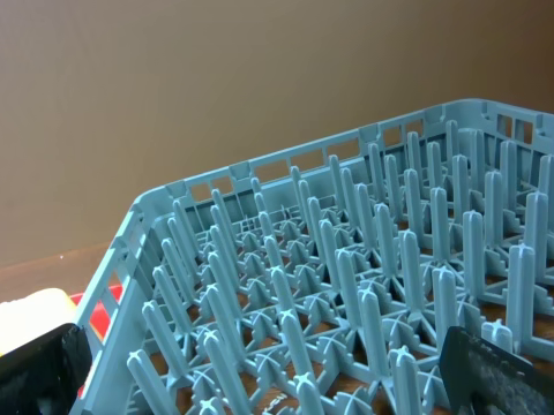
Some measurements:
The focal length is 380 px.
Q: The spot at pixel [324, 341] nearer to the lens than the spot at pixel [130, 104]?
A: Yep
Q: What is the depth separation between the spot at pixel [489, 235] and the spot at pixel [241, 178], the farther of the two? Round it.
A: 6in
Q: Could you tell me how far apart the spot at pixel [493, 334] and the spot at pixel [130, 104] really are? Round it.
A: 21in
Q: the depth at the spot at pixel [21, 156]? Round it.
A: 23in
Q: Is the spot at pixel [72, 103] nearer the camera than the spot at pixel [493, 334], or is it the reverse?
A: The spot at pixel [493, 334]
